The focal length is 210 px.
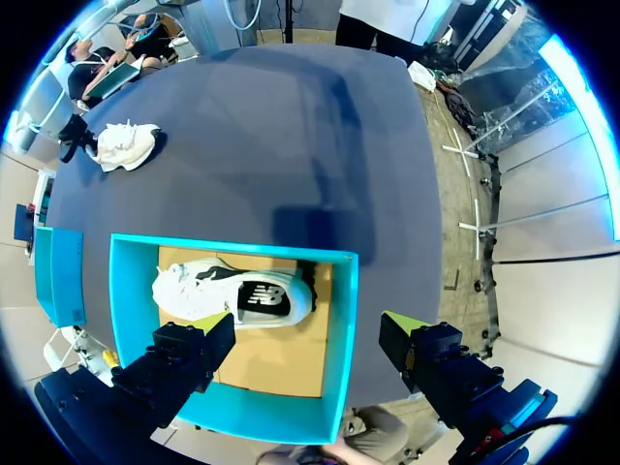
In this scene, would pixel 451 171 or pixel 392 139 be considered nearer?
pixel 392 139

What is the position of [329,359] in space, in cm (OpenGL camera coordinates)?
(3.6, -20.9, -30.2)

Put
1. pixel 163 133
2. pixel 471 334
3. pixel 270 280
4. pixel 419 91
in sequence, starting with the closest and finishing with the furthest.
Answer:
pixel 270 280 → pixel 163 133 → pixel 471 334 → pixel 419 91

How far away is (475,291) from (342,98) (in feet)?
5.21

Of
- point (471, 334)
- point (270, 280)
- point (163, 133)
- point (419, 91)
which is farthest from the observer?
point (419, 91)

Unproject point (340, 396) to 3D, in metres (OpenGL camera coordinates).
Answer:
(0.041, -0.205, -0.202)

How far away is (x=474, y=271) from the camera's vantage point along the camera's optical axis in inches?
45.48

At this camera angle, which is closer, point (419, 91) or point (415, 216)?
point (415, 216)

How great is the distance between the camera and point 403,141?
39.4 cm

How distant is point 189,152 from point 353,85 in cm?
43.0

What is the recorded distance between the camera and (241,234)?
36.1 centimetres

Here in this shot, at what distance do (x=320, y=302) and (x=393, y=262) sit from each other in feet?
0.52

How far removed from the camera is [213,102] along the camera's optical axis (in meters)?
0.40

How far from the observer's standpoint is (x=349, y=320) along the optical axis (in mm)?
214

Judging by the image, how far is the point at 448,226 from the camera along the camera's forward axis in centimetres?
117.7

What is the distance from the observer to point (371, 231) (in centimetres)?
36.8

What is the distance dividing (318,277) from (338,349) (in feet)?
0.44

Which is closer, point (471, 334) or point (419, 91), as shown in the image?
point (471, 334)

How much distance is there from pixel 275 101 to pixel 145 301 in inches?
20.38

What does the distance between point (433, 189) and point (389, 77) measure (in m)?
0.36

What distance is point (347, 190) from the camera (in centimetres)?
37.5

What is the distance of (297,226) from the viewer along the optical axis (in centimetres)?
36.5

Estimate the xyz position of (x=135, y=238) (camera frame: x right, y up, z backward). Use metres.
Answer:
(-0.247, -0.003, -0.214)
